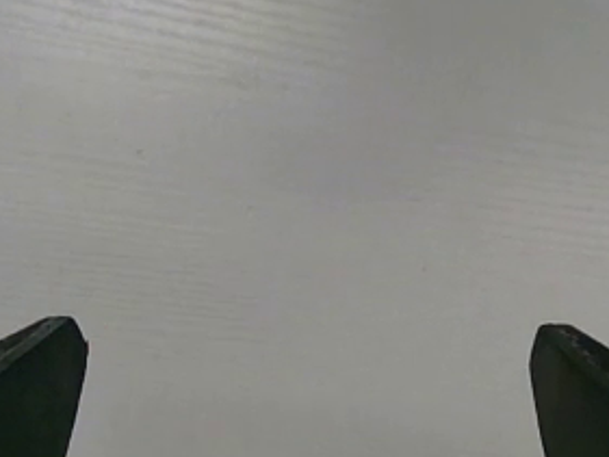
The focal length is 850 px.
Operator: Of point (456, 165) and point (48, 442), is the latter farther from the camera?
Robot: no
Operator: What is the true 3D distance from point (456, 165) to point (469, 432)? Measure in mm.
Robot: 101
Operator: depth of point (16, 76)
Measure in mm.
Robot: 302
